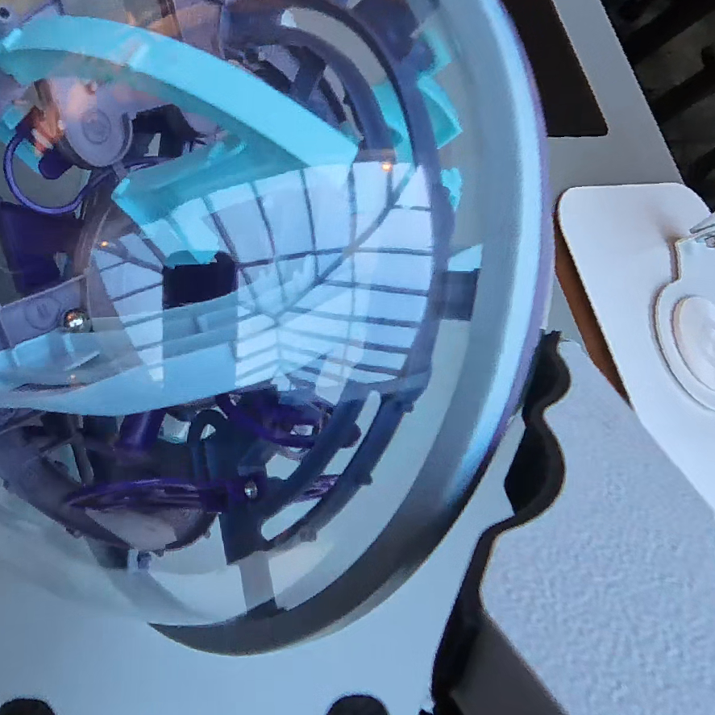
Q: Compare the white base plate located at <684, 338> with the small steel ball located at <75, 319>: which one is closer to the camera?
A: small steel ball
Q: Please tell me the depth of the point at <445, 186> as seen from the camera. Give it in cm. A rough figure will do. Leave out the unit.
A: 10
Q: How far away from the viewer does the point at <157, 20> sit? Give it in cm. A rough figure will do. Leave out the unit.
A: 10
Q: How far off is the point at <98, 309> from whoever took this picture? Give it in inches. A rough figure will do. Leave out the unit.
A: 4
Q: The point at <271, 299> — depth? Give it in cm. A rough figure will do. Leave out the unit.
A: 10
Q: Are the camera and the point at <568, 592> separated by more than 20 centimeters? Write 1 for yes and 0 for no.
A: 0
